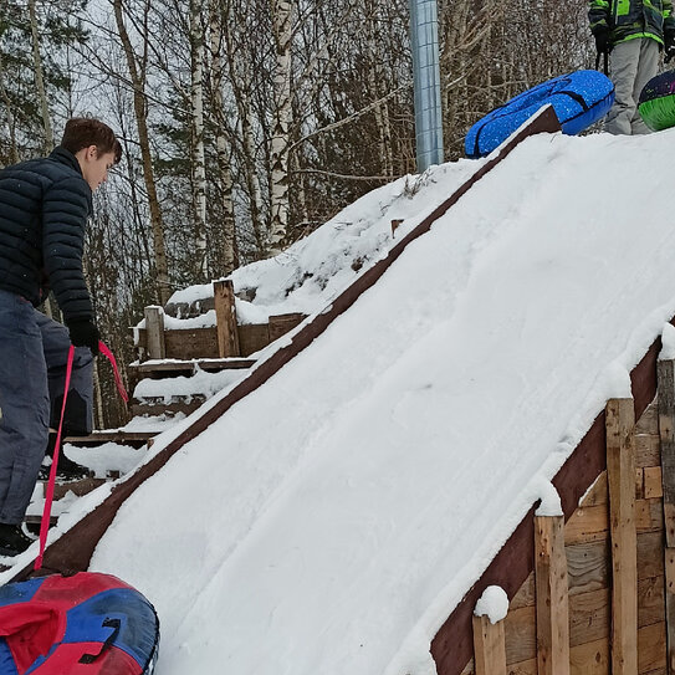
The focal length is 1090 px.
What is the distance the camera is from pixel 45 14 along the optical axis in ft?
61.2

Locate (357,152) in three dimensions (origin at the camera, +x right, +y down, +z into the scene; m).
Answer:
(0.29, -2.59, 15.24)

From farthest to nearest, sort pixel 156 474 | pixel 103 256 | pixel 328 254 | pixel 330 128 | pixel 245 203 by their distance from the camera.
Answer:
pixel 103 256 → pixel 245 203 → pixel 330 128 → pixel 328 254 → pixel 156 474

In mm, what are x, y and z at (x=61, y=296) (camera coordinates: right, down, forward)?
(-1112, -169, 4620)

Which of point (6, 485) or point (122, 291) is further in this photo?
point (122, 291)

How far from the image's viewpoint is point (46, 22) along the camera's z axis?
18.6m

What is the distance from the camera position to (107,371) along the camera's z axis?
1886cm

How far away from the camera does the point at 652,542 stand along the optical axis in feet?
13.4

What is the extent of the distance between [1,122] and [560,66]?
8.87 metres

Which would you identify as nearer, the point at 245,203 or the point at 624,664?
the point at 624,664

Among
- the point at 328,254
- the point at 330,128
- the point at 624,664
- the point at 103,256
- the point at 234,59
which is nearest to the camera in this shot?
the point at 624,664

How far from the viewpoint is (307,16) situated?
16.7 meters

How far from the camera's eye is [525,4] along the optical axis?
17070 millimetres

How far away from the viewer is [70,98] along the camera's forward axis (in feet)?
63.5

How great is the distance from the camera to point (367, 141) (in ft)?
48.0

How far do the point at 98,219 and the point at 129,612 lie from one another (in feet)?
62.1

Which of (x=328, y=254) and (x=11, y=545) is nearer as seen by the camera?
(x=11, y=545)

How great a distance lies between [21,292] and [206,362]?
174 cm

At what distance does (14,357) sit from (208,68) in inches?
345

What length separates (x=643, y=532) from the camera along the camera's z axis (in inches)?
160

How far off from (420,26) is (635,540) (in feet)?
17.0

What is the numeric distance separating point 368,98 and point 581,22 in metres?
5.80

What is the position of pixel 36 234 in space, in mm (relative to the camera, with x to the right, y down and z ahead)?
(-1267, -442, 4836)
